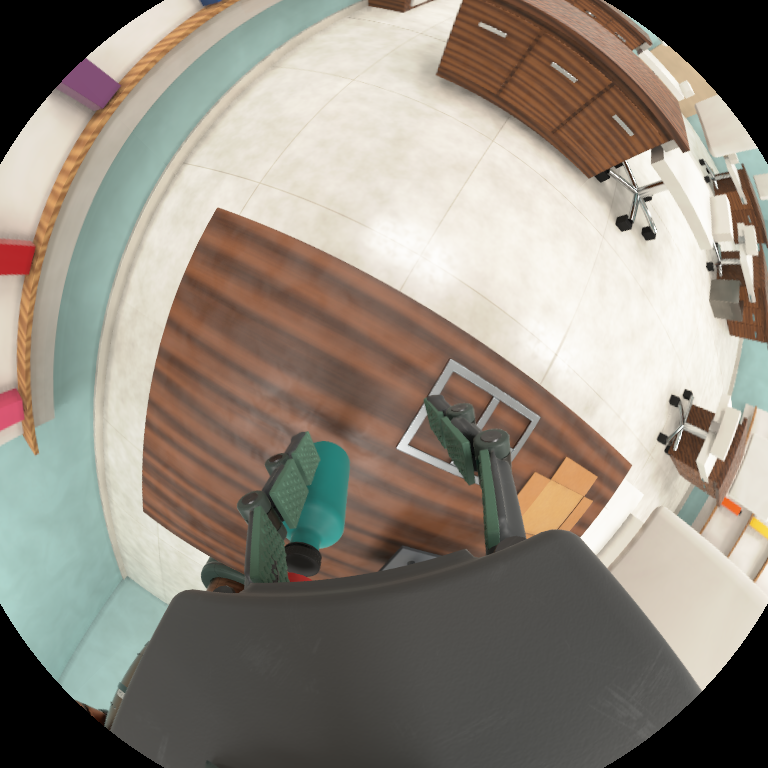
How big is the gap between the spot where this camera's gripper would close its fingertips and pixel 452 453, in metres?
0.056

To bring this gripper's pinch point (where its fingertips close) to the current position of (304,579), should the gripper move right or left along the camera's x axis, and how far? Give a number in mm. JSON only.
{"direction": "left", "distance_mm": 38}

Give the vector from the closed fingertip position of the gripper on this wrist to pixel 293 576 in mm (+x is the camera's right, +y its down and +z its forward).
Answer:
(-44, 77, -44)

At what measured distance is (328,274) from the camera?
0.982 feet

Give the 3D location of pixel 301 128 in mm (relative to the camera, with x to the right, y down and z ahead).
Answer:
(-384, -1189, 790)

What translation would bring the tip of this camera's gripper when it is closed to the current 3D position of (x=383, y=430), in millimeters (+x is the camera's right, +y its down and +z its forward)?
(8, 25, 183)

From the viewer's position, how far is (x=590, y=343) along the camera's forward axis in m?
1.115

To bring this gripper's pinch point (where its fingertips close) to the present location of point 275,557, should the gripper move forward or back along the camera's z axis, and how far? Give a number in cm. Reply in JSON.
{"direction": "back", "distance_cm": 8.4}

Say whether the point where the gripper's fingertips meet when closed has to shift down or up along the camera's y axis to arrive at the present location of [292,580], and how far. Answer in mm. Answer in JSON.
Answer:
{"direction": "down", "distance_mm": 77}

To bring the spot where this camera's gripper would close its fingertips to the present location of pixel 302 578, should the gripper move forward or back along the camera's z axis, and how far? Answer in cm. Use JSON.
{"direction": "back", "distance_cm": 4.3}

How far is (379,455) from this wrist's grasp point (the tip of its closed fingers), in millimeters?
202

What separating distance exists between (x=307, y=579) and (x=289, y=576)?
0.036 ft

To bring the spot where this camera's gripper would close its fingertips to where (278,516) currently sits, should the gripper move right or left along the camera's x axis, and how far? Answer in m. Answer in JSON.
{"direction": "left", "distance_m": 0.045}

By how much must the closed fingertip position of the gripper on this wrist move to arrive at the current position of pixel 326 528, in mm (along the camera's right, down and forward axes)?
(-34, 71, 10)

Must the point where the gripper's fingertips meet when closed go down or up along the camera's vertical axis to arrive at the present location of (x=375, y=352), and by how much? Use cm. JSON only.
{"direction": "up", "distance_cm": 7.5}

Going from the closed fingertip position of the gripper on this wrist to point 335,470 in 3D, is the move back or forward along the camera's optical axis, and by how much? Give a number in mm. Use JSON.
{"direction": "forward", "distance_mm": 68}

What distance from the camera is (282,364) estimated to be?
0.321 metres

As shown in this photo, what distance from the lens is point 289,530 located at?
6.76 inches
